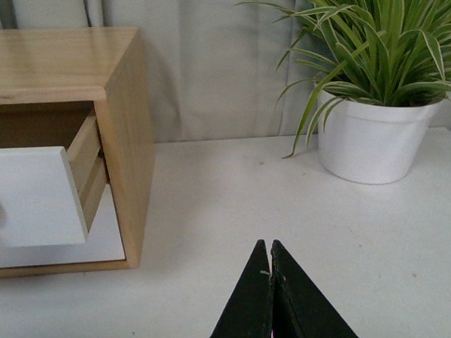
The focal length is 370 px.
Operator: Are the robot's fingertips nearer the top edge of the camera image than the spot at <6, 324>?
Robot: yes
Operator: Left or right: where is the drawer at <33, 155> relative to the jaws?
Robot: left
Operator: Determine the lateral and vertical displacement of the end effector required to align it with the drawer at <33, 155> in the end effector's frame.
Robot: 13.1 cm left, then 4.1 cm down
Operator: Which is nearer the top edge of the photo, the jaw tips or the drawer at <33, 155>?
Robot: the drawer at <33, 155>
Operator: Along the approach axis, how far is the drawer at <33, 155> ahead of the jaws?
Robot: 12.7 cm
